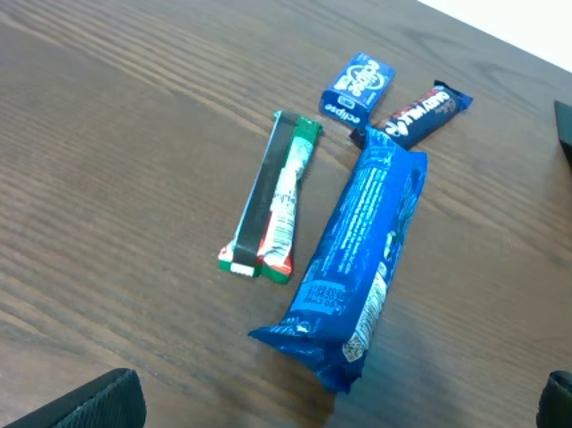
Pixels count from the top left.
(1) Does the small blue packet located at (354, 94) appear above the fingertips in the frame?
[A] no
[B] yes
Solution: [B]
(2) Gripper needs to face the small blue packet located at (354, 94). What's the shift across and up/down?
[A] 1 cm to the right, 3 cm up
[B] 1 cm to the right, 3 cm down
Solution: [A]
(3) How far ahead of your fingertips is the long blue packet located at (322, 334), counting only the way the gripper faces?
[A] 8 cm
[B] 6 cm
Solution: [A]
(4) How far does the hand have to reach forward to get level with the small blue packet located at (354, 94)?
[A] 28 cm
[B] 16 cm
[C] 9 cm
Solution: [A]
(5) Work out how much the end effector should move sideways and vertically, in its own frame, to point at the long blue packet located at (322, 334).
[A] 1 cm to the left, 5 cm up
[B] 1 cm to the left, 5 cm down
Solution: [B]
